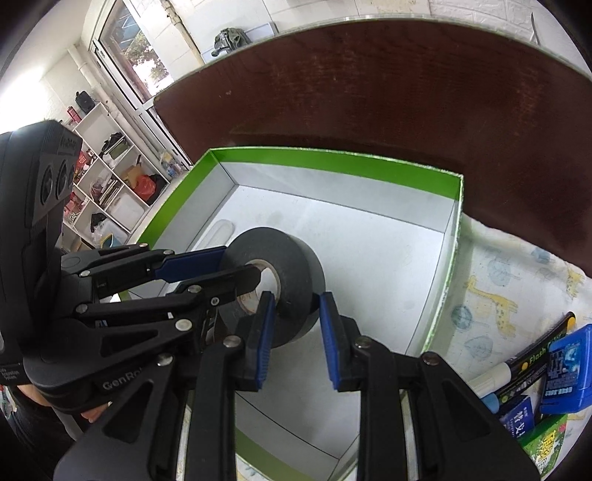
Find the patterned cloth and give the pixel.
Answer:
(492, 289)

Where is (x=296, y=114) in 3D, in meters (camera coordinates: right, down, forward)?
(-0.001, -0.106, 0.167)

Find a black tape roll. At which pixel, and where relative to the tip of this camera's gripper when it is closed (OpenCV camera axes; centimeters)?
(292, 255), offset (-0.4, -2.9, -0.4)

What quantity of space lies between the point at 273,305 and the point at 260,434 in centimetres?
12.2

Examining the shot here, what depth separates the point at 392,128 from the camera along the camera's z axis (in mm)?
131

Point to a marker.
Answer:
(533,363)

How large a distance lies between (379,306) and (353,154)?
116 millimetres

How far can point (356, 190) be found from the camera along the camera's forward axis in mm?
189

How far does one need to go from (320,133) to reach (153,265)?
16.2 cm

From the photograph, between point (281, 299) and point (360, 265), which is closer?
point (281, 299)

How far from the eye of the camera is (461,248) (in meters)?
0.16

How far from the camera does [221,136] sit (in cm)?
25.3

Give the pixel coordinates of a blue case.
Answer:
(566,370)

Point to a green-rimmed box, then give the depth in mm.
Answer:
(333, 159), 172 mm

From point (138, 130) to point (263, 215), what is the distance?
220.9 cm

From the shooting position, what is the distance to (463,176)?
0.12 m

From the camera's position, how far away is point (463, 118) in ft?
0.30

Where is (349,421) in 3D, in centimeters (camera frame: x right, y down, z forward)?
(3.6, 12.7, 12.1)

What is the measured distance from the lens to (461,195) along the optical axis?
11.0 centimetres

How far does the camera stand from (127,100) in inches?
50.11

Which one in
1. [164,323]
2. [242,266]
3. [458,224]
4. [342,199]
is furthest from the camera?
[342,199]

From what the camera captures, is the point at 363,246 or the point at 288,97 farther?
the point at 363,246
